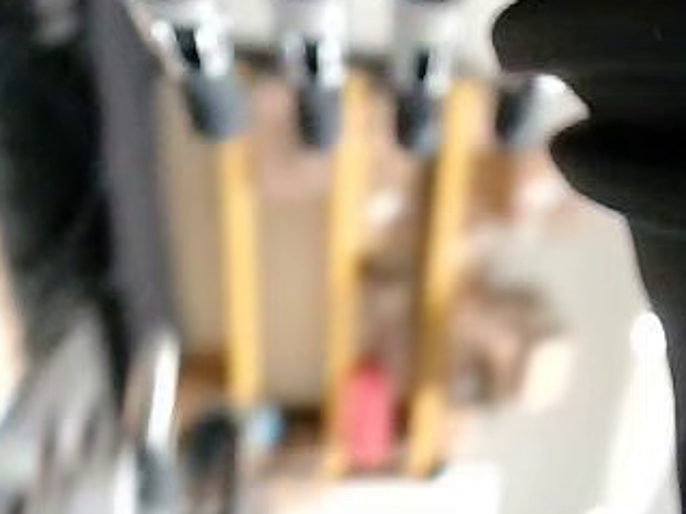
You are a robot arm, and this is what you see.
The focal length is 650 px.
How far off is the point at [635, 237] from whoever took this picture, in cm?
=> around 7.0 cm
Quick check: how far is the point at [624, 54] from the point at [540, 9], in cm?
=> around 1.2 cm
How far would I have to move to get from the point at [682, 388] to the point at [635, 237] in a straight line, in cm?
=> around 1.7 cm
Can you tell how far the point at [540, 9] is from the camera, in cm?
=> around 6.4 cm
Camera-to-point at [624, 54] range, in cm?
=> around 5.5 cm
